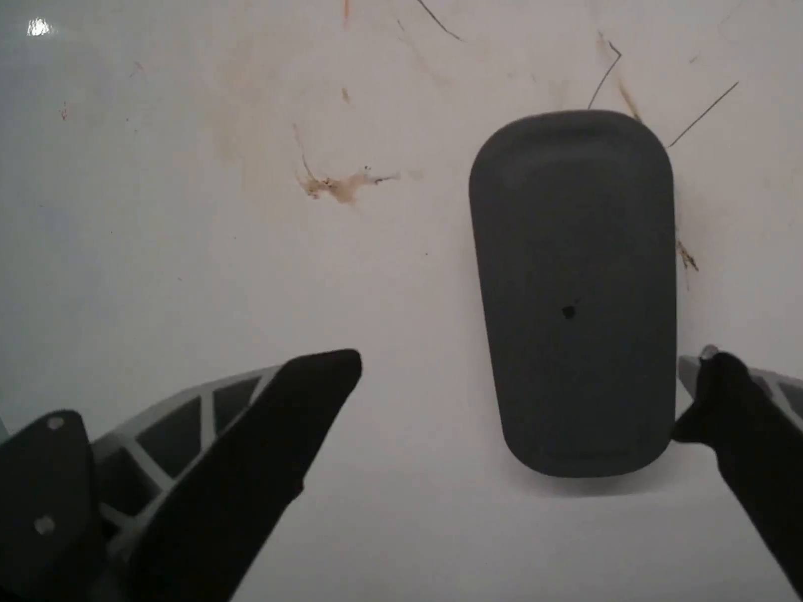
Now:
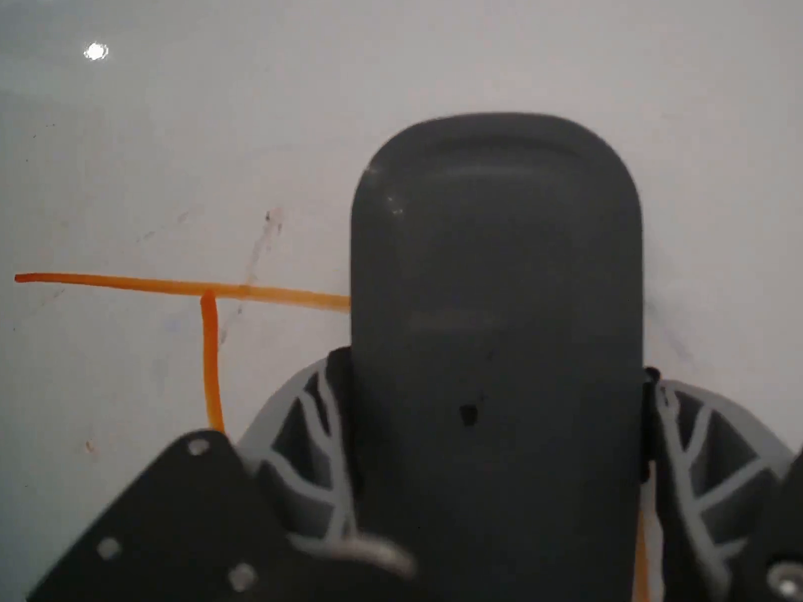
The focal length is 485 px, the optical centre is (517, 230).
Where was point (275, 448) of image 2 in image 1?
on the gripper
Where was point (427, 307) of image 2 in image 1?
moved
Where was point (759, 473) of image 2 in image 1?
on the gripper
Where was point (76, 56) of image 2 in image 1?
out of view
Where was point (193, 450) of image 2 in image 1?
on the gripper
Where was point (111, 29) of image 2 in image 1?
out of view
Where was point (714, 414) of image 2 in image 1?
on the gripper
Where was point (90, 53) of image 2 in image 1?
out of view
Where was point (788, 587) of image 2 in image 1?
on the gripper
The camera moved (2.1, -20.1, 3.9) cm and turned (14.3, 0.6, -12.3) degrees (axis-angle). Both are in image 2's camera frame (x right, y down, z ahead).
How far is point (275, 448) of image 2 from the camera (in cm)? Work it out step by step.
Match in image 1: it moves with the camera, so can't triangulate
Depth ≈ 7.7 cm
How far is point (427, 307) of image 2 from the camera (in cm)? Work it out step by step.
Match in image 1: it moved, so can't triangulate
Depth ≈ 9.1 cm
